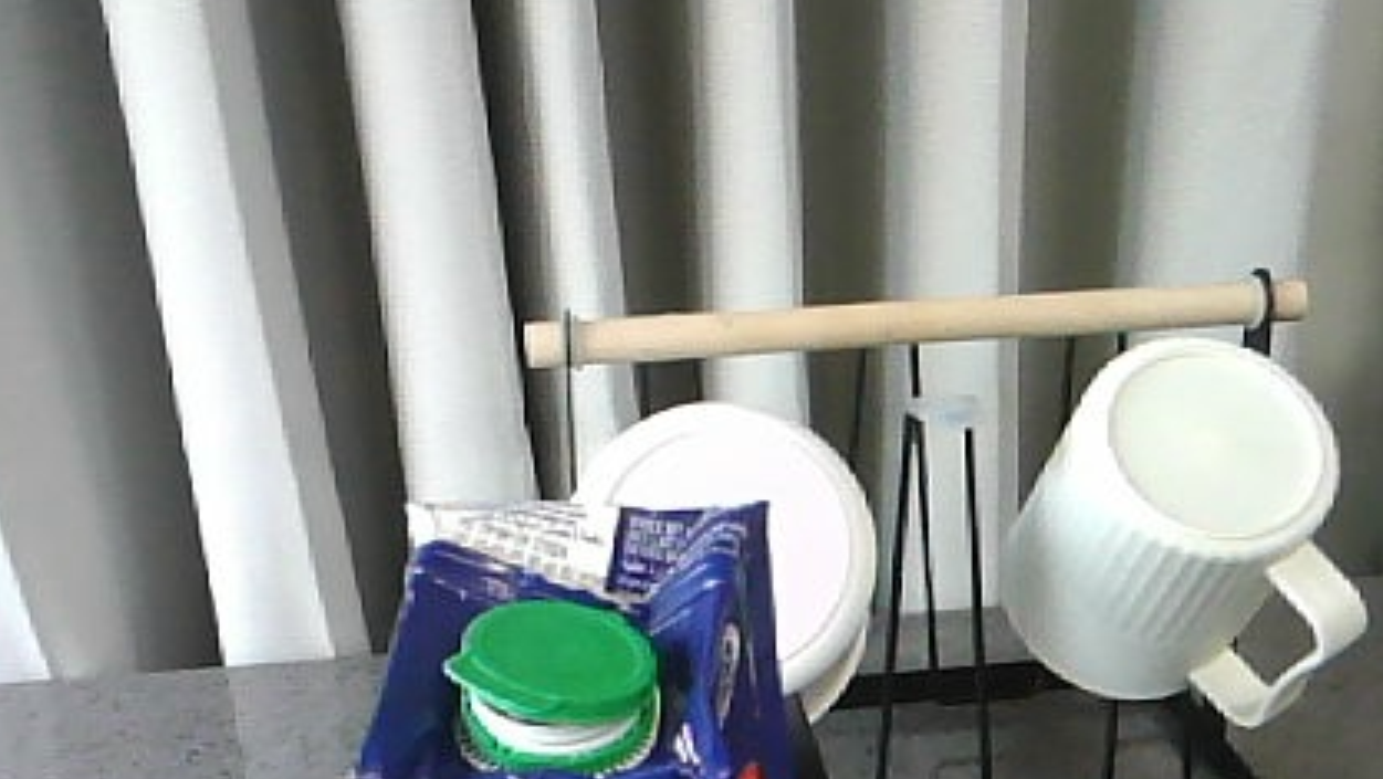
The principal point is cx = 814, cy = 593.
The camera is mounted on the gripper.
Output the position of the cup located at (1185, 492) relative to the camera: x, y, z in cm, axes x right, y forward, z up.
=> (10.2, 44.9, 2.8)
